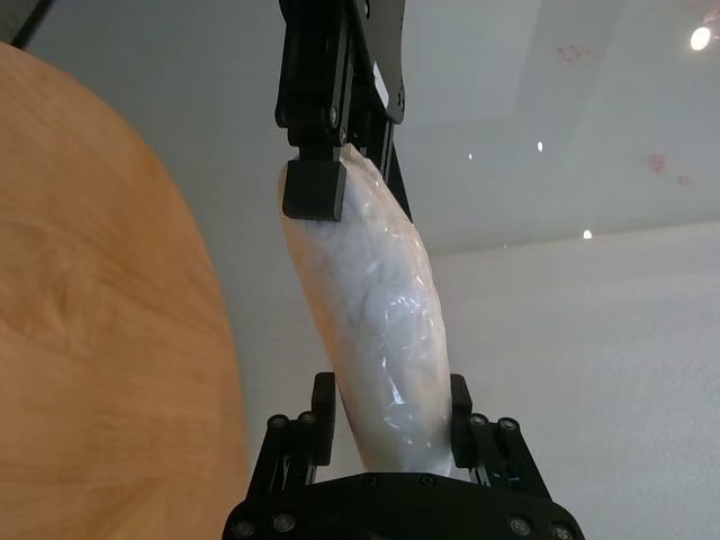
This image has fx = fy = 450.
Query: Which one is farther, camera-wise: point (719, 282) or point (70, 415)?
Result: point (719, 282)
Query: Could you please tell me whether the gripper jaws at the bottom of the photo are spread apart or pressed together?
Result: The jaws at the bottom are spread apart, with an item between them.
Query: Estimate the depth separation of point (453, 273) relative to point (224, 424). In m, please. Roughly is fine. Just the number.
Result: 0.20
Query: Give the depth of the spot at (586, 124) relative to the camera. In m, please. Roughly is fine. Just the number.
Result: 0.94
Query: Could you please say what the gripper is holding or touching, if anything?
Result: A pale item in clear, shiny plastic
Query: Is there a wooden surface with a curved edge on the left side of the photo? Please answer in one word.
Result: Yes
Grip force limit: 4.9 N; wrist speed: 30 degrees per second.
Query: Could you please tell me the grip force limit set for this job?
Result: 4.9 N
